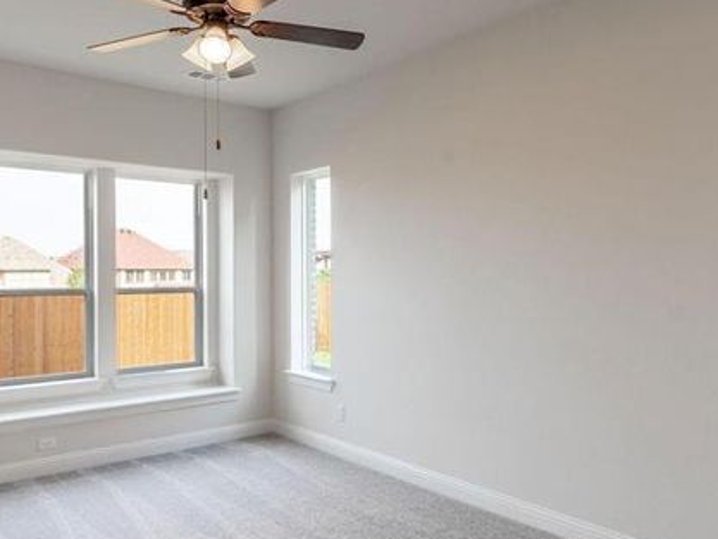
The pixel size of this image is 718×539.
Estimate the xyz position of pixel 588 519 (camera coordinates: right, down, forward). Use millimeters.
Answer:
(1196, 1324, 3461)

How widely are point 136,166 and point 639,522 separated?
4.15 meters

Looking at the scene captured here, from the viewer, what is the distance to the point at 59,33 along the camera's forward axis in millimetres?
3857

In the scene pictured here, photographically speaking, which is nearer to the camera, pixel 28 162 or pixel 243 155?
pixel 28 162

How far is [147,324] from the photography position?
5349 millimetres

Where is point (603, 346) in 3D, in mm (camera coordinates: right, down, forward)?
(1252, 405, 3415)

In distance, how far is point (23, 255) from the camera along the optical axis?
4652 millimetres

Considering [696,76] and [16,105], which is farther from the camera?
[16,105]

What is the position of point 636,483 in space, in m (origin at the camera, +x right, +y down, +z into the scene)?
(1.36, 1.06, 3.27)

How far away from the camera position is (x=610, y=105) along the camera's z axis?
3.39 meters

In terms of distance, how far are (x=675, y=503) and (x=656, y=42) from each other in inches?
86.7

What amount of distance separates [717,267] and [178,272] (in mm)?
4105

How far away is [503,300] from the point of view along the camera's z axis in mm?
3887

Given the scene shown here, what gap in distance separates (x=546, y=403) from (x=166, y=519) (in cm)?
230

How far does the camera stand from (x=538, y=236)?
3.71 meters

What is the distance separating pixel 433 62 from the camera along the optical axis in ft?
14.2

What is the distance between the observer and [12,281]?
4602mm

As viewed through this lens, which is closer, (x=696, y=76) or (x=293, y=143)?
(x=696, y=76)

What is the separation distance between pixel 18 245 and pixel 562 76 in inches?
152

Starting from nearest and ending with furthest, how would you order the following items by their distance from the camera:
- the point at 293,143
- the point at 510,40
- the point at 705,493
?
1. the point at 705,493
2. the point at 510,40
3. the point at 293,143

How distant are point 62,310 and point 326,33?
11.1ft

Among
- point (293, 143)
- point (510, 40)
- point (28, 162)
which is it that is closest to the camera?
point (510, 40)

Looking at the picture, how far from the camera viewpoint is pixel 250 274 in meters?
5.67
